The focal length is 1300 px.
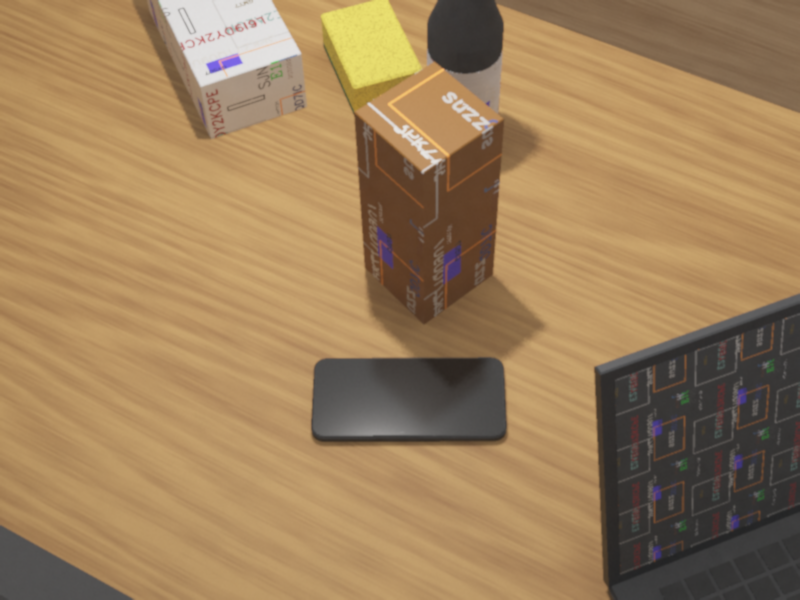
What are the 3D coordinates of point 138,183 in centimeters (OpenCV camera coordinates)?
(-22.3, -9.9, 110.5)

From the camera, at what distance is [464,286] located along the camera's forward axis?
1022mm

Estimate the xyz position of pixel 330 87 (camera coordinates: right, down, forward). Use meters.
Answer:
(-0.062, -0.190, 1.164)

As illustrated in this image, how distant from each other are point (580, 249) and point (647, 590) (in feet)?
0.98

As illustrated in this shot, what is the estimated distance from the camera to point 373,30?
114.6 centimetres

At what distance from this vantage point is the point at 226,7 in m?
1.13

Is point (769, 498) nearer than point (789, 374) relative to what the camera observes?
No

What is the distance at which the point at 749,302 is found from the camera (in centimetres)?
102.5

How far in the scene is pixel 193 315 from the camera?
102.7 centimetres

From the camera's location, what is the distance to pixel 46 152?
3.696ft

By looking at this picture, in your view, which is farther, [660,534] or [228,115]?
[228,115]

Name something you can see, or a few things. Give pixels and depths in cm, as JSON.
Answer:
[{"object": "box", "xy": [429, 189], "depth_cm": 88.5}]

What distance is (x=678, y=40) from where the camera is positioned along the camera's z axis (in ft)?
5.29

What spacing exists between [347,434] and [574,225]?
0.27 m

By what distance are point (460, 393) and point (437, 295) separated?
8.0 cm

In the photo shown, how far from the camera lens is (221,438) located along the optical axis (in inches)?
37.98

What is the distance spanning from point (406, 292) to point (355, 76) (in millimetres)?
219

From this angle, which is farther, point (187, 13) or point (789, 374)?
point (187, 13)
